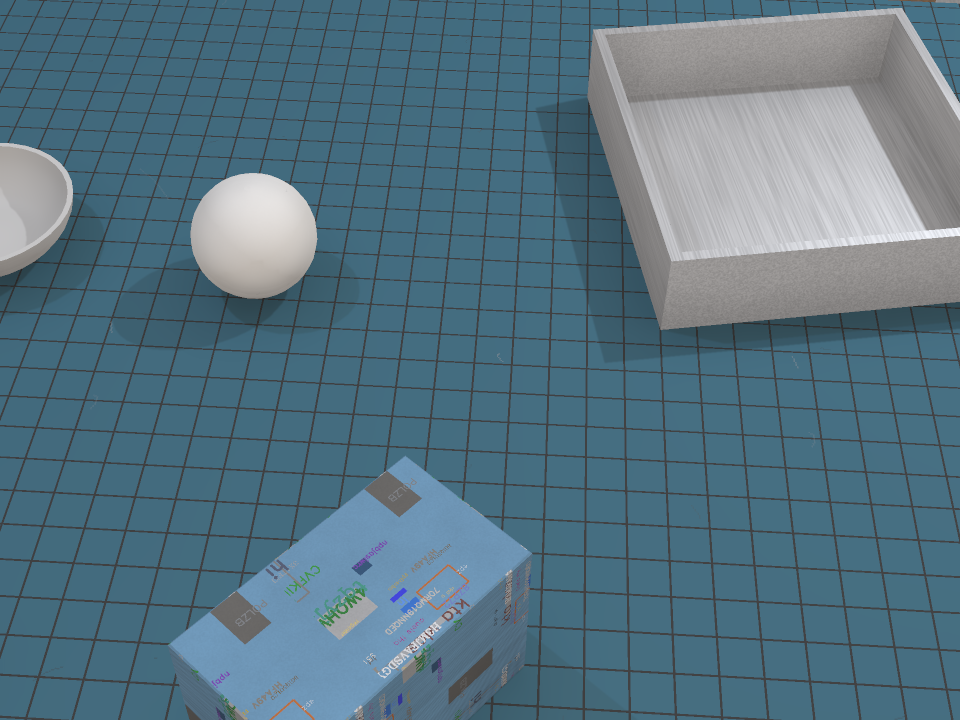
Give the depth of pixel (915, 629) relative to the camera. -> 61.9 centimeters.
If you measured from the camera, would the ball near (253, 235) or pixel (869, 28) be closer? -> The ball near (253, 235).
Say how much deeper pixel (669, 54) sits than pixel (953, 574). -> 21.7 centimeters.
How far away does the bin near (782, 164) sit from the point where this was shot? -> 83.3 centimeters.
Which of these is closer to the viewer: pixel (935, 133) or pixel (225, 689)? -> Pixel (225, 689).
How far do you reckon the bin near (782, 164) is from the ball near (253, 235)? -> 32.8 centimeters.
